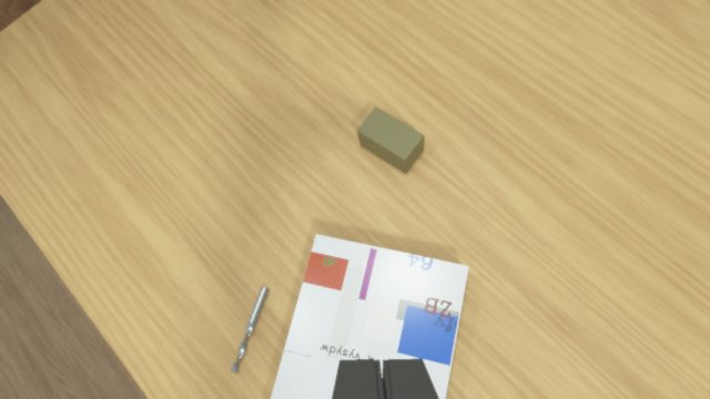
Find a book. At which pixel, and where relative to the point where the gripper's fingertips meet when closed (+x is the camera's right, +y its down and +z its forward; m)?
(369, 315), offset (0.005, 0.045, 0.274)

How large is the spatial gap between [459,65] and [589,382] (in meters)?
0.312

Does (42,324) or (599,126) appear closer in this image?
(599,126)

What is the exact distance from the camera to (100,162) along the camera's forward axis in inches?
20.52

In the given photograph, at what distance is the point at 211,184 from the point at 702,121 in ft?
1.522

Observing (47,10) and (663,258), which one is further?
(47,10)

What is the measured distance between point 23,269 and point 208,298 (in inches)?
39.86

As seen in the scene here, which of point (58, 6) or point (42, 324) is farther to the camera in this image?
point (42, 324)

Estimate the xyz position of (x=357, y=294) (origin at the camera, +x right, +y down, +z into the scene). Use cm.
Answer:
(0.2, 7.7, 41.2)

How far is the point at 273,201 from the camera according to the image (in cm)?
48.4

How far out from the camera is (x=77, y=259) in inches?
19.17

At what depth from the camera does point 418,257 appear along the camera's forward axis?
0.416 meters

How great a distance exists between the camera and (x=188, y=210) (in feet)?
1.611

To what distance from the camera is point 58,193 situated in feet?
1.688

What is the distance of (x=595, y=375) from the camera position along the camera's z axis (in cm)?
40.0

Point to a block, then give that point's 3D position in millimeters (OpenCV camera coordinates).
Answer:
(391, 140), at (33, -54, 455)

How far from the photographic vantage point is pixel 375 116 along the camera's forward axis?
465 mm

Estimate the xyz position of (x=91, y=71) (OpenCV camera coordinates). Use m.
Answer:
(-0.294, -0.143, 0.563)

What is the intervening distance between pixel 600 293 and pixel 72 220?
49.6 centimetres
